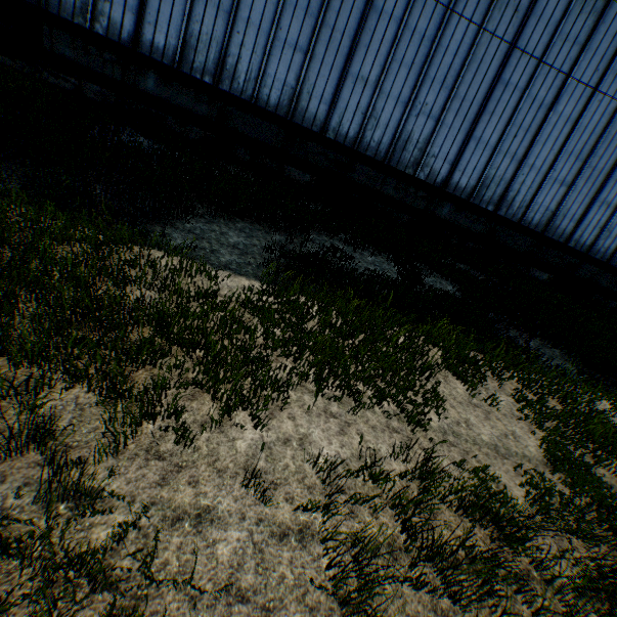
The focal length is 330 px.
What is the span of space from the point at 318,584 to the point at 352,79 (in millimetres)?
14814

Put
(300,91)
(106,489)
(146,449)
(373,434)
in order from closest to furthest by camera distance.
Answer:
1. (106,489)
2. (146,449)
3. (373,434)
4. (300,91)

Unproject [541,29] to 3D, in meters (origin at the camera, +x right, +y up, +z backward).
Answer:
(9.07, 10.86, -12.42)

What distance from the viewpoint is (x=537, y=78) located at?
13.0 m

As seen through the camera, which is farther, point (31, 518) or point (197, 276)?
point (197, 276)

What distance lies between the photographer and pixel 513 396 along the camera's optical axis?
21.9 ft

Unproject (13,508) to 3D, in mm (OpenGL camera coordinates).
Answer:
(-2302, -1558, -2616)

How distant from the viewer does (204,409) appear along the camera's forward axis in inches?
154

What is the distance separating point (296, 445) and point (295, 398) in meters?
0.71

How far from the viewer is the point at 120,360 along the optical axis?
3.85 meters

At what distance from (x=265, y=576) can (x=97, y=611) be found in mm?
1237

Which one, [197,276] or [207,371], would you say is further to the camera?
[197,276]

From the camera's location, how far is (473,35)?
1227 cm

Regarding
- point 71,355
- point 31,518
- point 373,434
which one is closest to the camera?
point 31,518

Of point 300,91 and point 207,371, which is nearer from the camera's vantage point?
point 207,371

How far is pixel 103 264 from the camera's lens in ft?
16.0

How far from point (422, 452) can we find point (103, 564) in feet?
12.5

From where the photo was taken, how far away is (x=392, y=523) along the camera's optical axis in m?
3.68

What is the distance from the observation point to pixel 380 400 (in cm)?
501

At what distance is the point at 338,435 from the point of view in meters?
4.36

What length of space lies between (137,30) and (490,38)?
13.0m

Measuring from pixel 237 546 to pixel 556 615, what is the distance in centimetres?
355

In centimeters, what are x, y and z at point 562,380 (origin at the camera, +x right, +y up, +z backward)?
(622, -176, -800)
